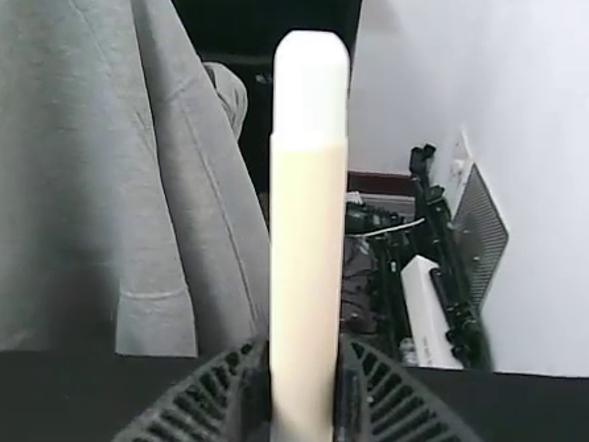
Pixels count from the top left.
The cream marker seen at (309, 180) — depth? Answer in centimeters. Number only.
11.3

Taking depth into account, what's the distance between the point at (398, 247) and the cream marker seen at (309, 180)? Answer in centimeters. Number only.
136.9

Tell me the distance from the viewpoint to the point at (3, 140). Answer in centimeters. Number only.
54.8

